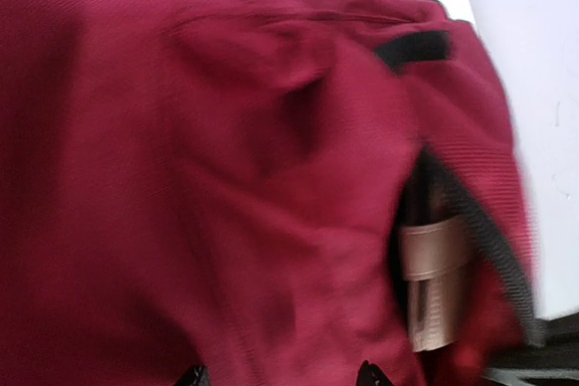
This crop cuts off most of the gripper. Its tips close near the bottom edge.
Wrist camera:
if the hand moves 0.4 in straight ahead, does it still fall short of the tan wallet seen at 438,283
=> Yes.
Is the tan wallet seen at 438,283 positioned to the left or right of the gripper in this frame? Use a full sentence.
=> For alignment with the tan wallet seen at 438,283, the direction of travel is right.
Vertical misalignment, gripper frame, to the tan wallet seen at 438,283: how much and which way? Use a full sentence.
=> In the wrist view, the vertical jog that puts the tool tip in line with the tan wallet seen at 438,283 is 0.5 in up.
